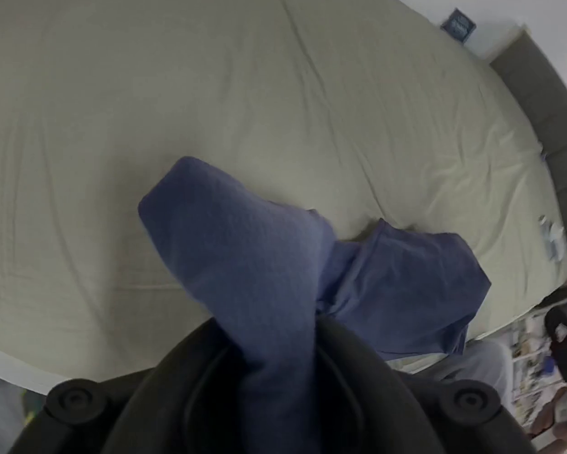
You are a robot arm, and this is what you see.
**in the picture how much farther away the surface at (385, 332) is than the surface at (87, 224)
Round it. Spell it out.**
Five centimetres.

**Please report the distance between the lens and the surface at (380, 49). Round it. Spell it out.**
Forty-three centimetres.

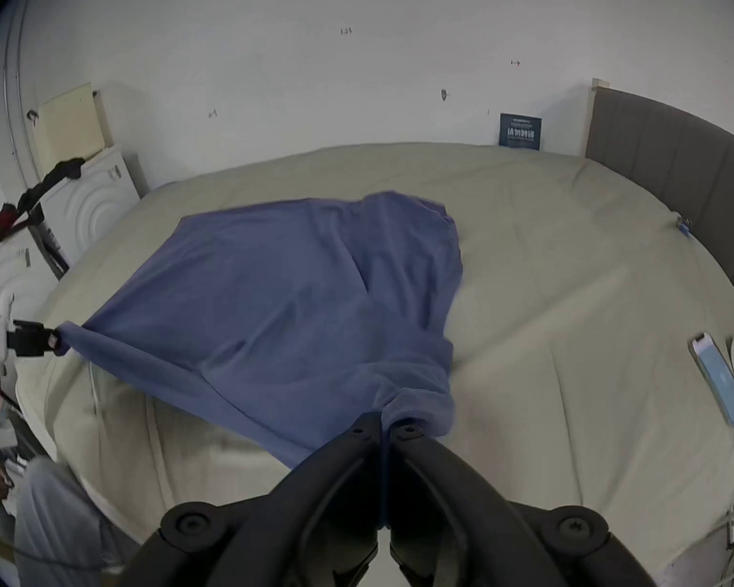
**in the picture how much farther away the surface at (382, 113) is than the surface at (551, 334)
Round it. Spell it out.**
Sixty-five centimetres.

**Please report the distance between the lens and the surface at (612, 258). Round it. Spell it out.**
Thirty centimetres.

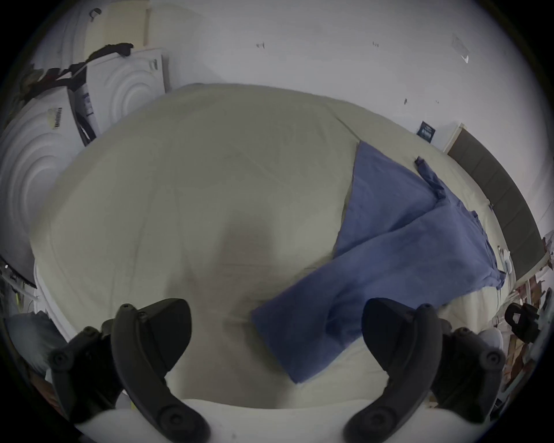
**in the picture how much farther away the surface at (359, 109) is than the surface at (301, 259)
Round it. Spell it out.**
Forty-three centimetres.

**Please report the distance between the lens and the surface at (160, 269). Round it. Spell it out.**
Twelve centimetres.

